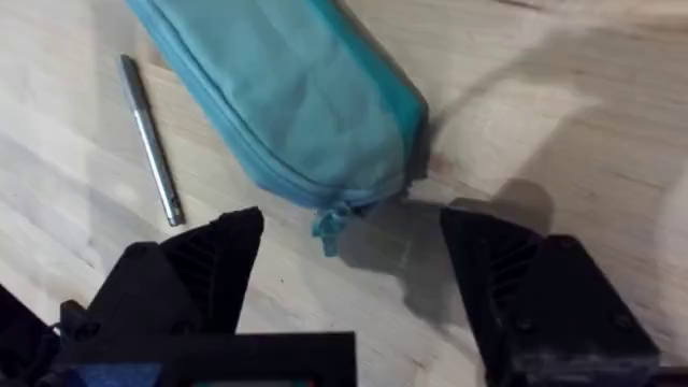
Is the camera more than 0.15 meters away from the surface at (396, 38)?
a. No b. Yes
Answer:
b.
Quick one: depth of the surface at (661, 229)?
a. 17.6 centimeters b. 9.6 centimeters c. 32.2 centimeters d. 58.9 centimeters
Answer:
a.
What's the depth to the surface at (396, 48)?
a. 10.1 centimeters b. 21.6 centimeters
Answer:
b.
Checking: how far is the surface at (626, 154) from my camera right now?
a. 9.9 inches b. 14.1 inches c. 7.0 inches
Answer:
c.
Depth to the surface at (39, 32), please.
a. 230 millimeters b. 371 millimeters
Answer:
b.
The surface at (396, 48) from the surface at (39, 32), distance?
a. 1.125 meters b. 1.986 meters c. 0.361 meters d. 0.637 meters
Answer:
c.
